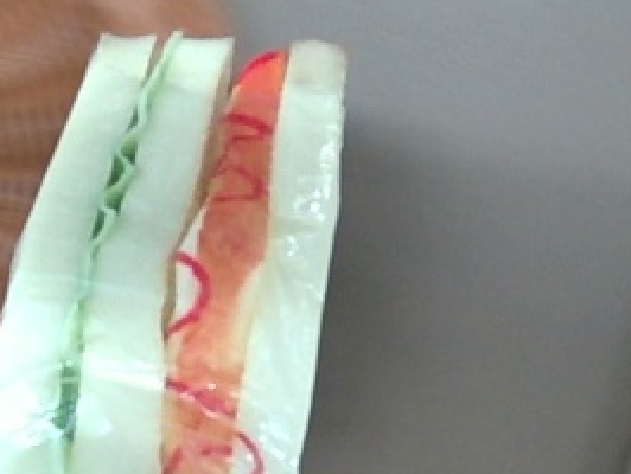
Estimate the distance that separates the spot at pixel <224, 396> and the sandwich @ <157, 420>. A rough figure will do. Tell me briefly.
Looks like 1 cm.

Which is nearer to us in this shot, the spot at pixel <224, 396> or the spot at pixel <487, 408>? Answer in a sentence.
It's the spot at pixel <224, 396>.

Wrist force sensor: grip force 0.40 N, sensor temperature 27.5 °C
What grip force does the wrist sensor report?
0.40 N

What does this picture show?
A close-up of a layered sandwich in clear plastic wrap, with green and reddish-orange fillings, against a plain grey surface with something brown at the upper left.

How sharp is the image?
Soft and slightly blurry

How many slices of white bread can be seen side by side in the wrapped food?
There are three slices of white bread.

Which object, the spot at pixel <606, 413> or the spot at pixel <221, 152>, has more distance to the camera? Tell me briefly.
Probably the spot at pixel <606, 413>.

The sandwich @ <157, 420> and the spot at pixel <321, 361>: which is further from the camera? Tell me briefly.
Farther: the spot at pixel <321, 361>

